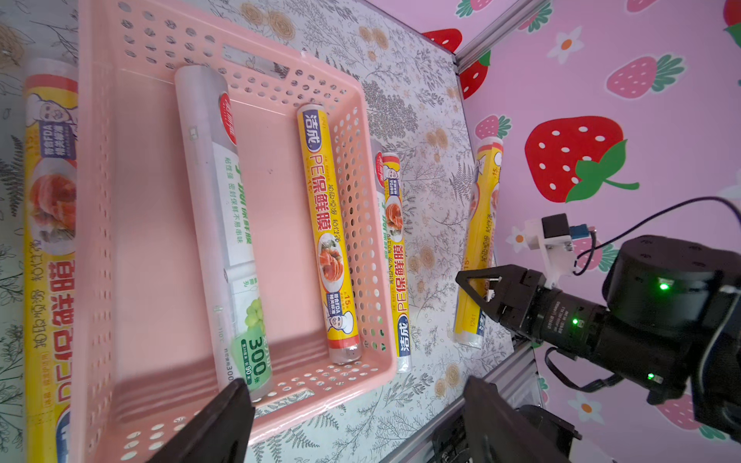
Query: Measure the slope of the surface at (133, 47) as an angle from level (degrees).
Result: 90°
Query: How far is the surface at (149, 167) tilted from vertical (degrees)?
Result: 89°
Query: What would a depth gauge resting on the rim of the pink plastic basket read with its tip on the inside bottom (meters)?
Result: 0.080 m
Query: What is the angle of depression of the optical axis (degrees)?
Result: 51°
